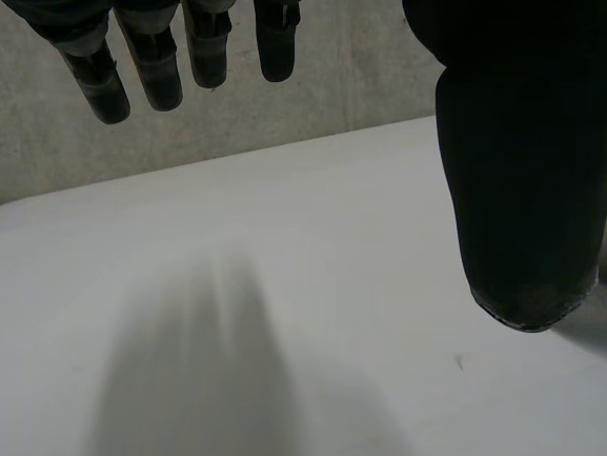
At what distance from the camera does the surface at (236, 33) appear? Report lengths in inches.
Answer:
That's 23 in.
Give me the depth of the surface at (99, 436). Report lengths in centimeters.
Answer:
Maybe 18 cm.
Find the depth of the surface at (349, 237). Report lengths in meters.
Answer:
Depth: 0.33 m.
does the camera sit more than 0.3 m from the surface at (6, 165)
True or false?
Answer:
true
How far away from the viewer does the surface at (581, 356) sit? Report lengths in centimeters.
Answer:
About 19 cm from the camera.
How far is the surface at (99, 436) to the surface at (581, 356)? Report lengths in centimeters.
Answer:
I'd say 22 cm.
